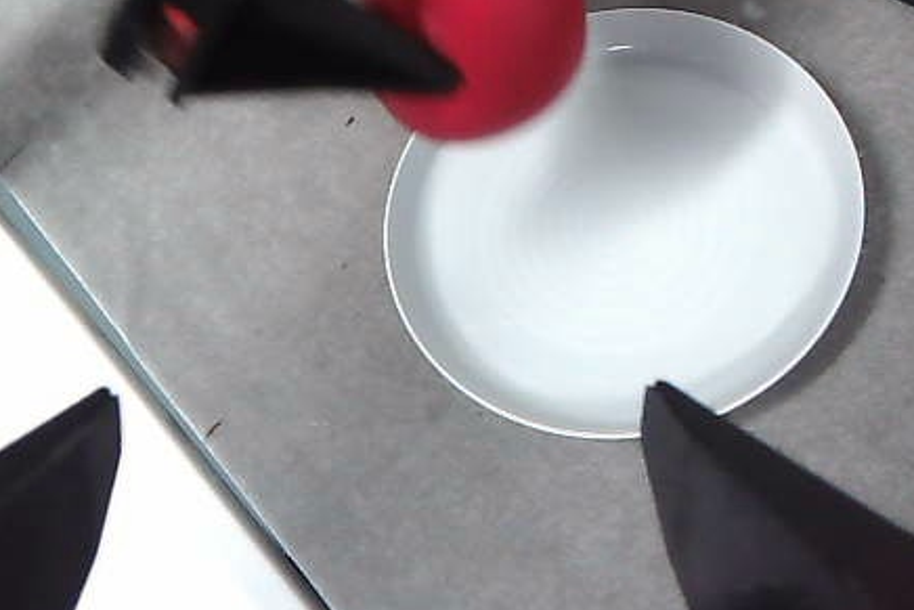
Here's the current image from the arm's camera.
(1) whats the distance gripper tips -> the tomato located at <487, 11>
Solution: About 17.3 centimeters from the tomato located at <487, 11>.
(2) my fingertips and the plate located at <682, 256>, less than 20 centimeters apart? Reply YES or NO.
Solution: NO
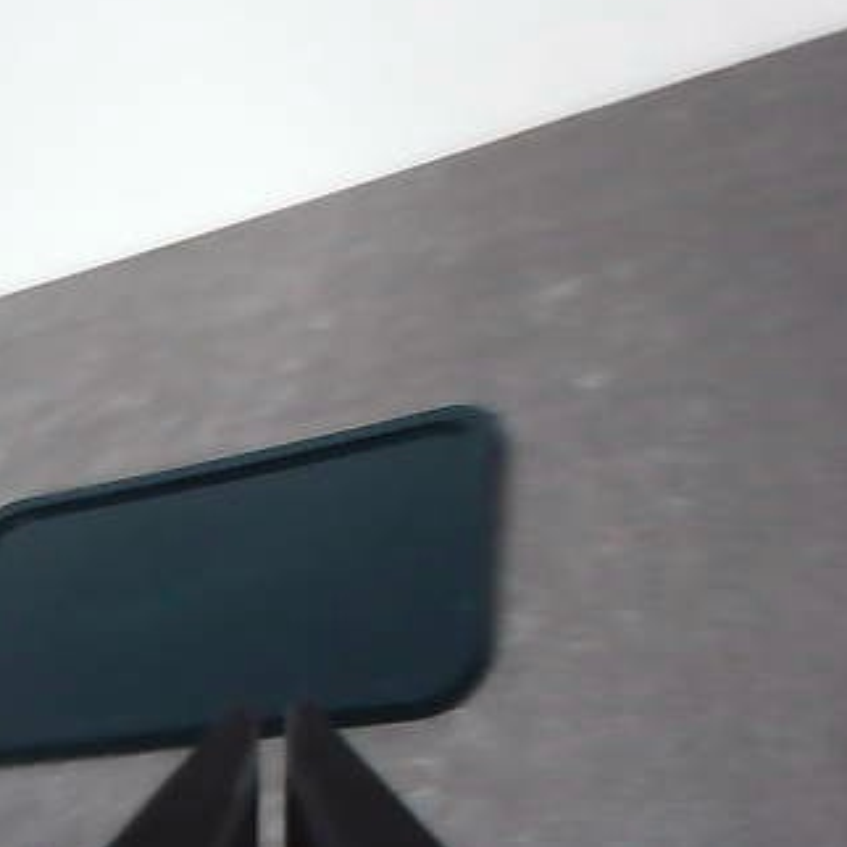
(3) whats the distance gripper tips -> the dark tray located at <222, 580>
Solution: About 35.5 centimeters from the dark tray located at <222, 580>.
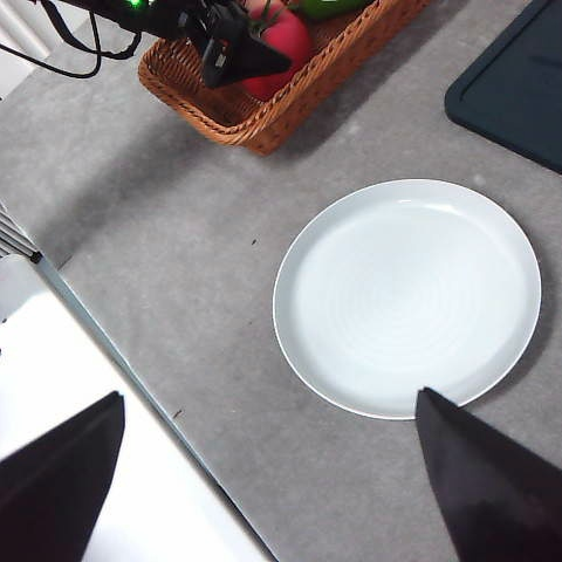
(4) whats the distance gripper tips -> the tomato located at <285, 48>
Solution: About 40.1 centimeters from the tomato located at <285, 48>.
